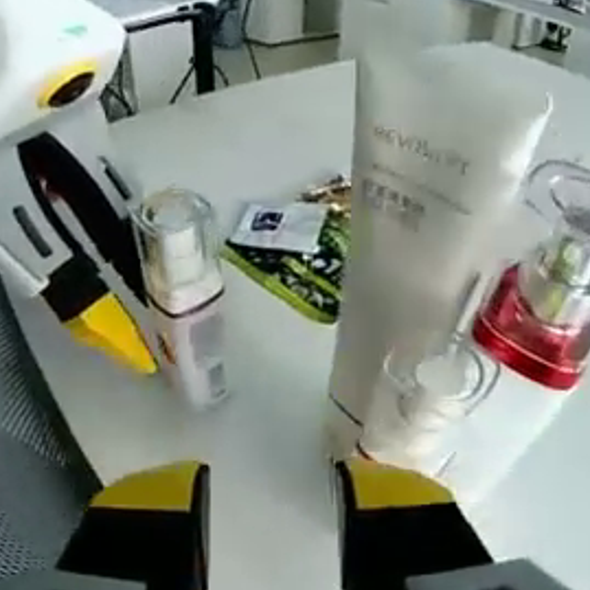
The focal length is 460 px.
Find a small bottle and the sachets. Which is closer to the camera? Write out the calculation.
Small bottle: at (183, 292), depth ≈ 17.2 cm
Sachets: at (290, 242), depth ≈ 33.9 cm
Compare the depths: 17.2 < 33.9
Closer: small bottle
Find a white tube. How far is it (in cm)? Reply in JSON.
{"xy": [426, 237], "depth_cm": 12.9}
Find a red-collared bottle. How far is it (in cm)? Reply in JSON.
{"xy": [560, 292], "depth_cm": 10.1}
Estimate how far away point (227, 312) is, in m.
0.29
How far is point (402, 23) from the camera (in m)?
2.47
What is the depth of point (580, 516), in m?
0.17
